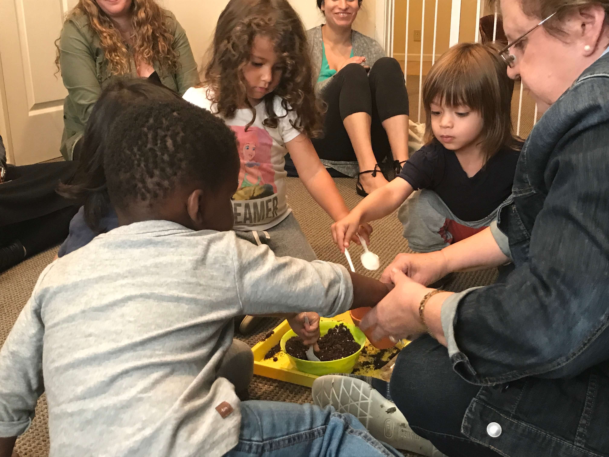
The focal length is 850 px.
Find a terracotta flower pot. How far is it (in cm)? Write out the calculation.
Position in the image: (368, 331)
Opposite edges: (353, 309), (386, 348)
Span in pixels = √((386 - 353)² + (348 - 309)²) = 51 px
Physical span ≈ 11.4 cm
Distance = focal length · physical span / span in pixels = 850 · 11.4 / 51 = 190.0 cm
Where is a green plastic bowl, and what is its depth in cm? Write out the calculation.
Position in the image: (330, 364)
Opposite edges: (290, 359), (365, 343)
Span in pixels = √((365 - 290)² + (359 - 343)²) = 77 px
Physical span ≈ 16.3 cm
Distance = focal length · physical span / span in pixels = 850 · 16.3 / 77 = 179.9 cm
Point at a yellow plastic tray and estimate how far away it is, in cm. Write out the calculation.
Position in the image: (289, 368)
Opposite edges: (254, 360), (408, 342)
Span in pixels = √((408 - 254)² + (360 - 342)²) = 155 px
Physical span ≈ 33.7 cm
Distance = focal length · physical span / span in pixels = 850 · 33.7 / 155 = 184.8 cm
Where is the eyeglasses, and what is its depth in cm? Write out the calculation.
Position in the image: (505, 49)
Opposite edges: (503, 59), (555, 11)
Span in pixels = √((555 - 503)² + (59 - 11)²) = 71 px
Physical span ≈ 12.5 cm
Distance = focal length · physical span / span in pixels = 850 · 12.5 / 71 = 149.6 cm
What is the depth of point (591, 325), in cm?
123.1
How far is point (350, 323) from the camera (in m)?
1.93
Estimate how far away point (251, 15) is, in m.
1.96
